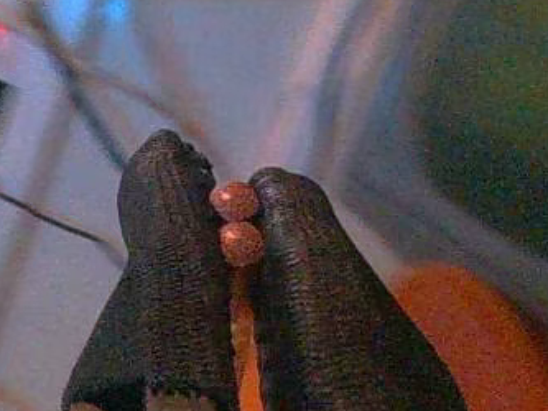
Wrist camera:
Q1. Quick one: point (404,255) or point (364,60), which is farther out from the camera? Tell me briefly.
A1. Point (364,60), it's more distant.

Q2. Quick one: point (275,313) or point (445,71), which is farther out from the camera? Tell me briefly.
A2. Point (445,71), it's more distant.

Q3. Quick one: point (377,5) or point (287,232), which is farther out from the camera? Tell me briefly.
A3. Point (377,5), it's more distant.

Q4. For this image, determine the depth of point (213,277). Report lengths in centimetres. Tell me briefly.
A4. The camera is 7.3 centimeters from point (213,277).

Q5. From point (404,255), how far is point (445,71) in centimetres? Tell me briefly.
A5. It comes to 12.2 centimeters.

